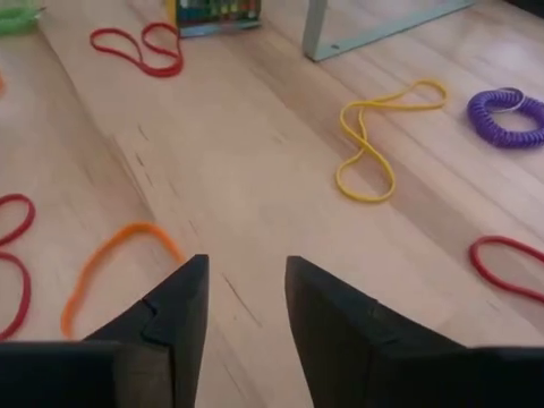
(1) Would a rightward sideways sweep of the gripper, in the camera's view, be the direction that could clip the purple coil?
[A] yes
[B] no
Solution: [A]
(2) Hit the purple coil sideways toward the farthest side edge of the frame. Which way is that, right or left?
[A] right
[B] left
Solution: [B]
